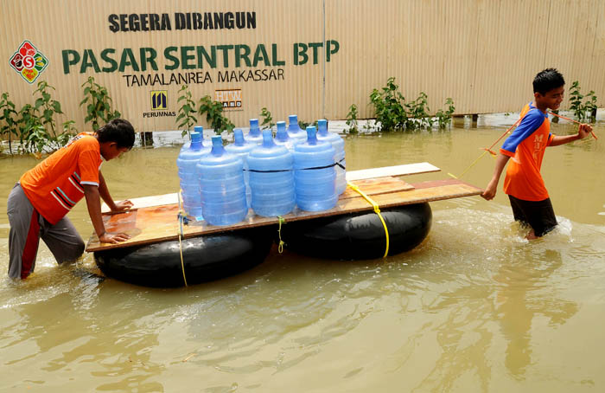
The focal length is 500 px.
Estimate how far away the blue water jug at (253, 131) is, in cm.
518.8
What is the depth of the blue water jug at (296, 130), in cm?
517.2
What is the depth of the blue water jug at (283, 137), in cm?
488.3
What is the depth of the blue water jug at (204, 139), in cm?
495.9
